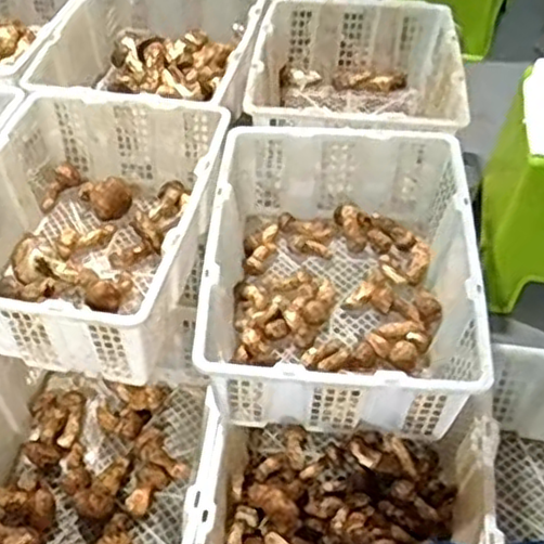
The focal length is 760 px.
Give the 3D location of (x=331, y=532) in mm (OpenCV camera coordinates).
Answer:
(79, 354, 1018)

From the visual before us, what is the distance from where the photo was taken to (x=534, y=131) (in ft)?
4.068

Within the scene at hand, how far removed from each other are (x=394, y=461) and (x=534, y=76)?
712 millimetres

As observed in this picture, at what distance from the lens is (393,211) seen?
1330 millimetres

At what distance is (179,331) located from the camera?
1.198 metres

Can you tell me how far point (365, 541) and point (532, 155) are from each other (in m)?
0.636

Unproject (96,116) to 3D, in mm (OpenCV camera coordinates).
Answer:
(-300, -264, 1287)

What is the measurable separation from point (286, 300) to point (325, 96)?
0.647m

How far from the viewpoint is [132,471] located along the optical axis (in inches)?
44.62

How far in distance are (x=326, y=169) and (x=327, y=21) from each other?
457 millimetres

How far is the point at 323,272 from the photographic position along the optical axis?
1211 millimetres

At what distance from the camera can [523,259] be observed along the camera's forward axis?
1330 mm

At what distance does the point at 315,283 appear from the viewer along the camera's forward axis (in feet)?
3.860

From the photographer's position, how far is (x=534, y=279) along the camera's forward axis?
1.350m

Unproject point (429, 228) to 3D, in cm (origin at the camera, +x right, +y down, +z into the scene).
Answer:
(25.1, -6.9, 125.9)

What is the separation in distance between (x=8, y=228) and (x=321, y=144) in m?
0.523

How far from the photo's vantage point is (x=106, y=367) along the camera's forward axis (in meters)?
1.031
